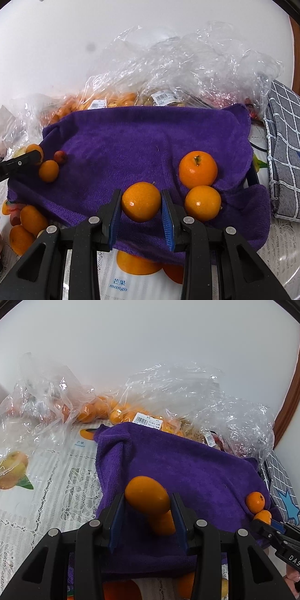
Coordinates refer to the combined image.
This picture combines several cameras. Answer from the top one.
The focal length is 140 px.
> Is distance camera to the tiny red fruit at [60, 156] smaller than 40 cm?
Yes.
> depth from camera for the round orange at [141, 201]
Roughly 9.8 cm.
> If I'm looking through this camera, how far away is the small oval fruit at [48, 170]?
The camera is 16.6 cm from the small oval fruit at [48, 170].
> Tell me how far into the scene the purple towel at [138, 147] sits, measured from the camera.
Roughly 21.3 cm from the viewpoint.
